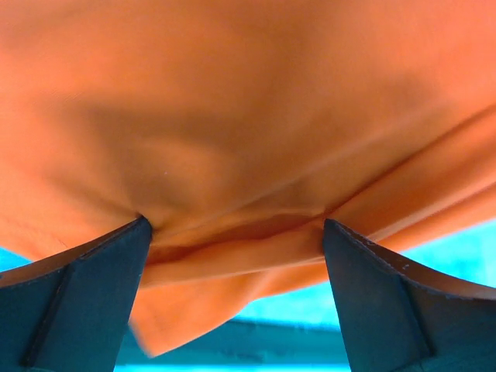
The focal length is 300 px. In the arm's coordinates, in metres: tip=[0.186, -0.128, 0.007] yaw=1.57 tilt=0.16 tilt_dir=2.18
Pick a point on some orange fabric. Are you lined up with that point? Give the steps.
Orange fabric: at (238, 123)
Going straight down, the gripper lands at: (234, 224)
Gap right in the image ≈ 0.004 m
Gap up in the image ≈ 0.054 m
Image right, in the arm's axes = (cos(yaw), sin(yaw)) = (cos(1.57), sin(1.57)) = (0.001, 1.000)
Image up, in the arm's axes = (-sin(yaw), cos(yaw)) = (-1.000, 0.001)
Move = gap right × image right + gap up × image up = 0.004 × (0.001, 1.000) + 0.054 × (-1.000, 0.001) = (-0.054, 0.004) m
New position = tip + move = (0.186, -0.128) + (-0.054, 0.004) = (0.132, -0.124) m
Length of the move = √((-0.054)² + 0.004²) = 0.054 m
Lined up (within 0.02 m)? 0.054 ≥ 0.02, so no
